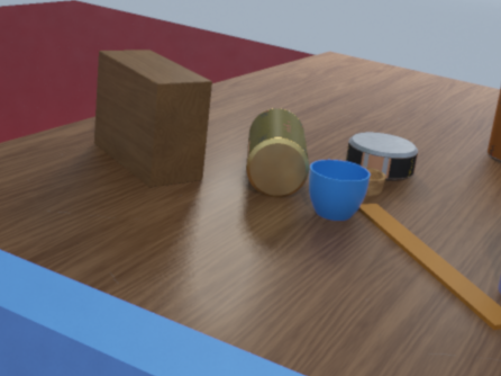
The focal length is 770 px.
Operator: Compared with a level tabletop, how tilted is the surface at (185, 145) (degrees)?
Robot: 90
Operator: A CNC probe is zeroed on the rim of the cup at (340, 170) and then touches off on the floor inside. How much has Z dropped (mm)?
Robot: 45
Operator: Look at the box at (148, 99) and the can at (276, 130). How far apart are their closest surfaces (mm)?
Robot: 45
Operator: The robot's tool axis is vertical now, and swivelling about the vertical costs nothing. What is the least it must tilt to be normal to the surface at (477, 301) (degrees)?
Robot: 1
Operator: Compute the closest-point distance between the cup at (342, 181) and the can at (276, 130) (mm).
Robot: 8
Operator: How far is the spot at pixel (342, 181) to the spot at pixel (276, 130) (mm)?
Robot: 109
